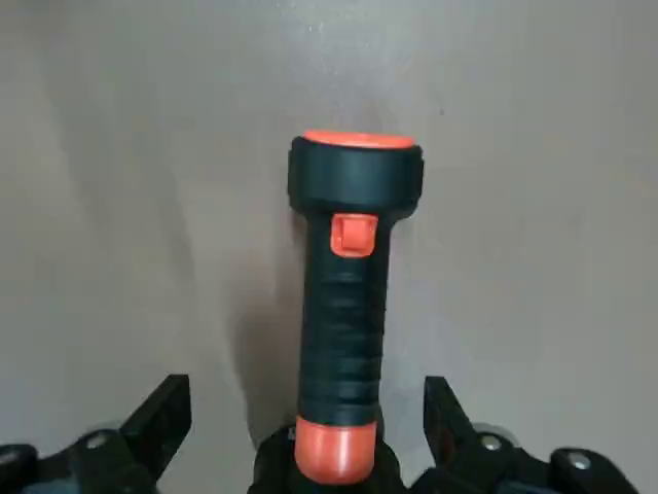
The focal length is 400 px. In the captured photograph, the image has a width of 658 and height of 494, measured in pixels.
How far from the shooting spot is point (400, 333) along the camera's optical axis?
0.214 meters

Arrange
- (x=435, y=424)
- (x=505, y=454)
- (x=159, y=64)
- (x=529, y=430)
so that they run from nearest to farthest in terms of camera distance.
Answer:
(x=505, y=454) → (x=435, y=424) → (x=159, y=64) → (x=529, y=430)

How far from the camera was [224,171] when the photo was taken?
0.641 feet

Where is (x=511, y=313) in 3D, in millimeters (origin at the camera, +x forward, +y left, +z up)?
(214, -97, -33)

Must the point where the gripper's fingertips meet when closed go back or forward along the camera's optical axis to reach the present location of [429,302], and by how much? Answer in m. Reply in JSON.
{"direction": "forward", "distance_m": 0.055}

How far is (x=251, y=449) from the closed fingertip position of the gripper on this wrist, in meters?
0.100

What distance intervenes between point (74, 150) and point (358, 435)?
18.4 centimetres

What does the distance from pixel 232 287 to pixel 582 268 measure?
0.184m

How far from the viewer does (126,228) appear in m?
0.199

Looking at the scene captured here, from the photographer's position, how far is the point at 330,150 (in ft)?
0.402

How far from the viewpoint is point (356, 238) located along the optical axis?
0.431 ft

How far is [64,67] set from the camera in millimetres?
184

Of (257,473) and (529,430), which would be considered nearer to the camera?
(257,473)

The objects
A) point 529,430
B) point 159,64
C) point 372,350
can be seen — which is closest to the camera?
point 372,350

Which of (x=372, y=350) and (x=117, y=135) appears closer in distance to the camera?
(x=372, y=350)

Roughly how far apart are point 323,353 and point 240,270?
8.0 cm

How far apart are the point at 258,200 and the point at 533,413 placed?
0.635ft

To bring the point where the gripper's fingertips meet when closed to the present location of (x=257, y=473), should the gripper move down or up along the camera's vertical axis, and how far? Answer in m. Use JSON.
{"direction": "down", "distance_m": 0.042}

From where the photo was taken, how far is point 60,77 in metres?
0.185

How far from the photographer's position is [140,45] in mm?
183

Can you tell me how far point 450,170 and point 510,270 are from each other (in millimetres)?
62

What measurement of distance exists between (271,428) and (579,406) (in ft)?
0.576

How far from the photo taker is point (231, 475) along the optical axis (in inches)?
9.00

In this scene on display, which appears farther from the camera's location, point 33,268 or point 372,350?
point 33,268

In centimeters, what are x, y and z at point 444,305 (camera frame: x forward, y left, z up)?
(21.2, -6.0, -2.8)

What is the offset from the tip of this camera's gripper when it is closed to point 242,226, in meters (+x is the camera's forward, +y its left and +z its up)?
(0.045, 0.036, 0.064)

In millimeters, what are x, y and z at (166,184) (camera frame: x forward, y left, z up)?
(196, 81, 33)
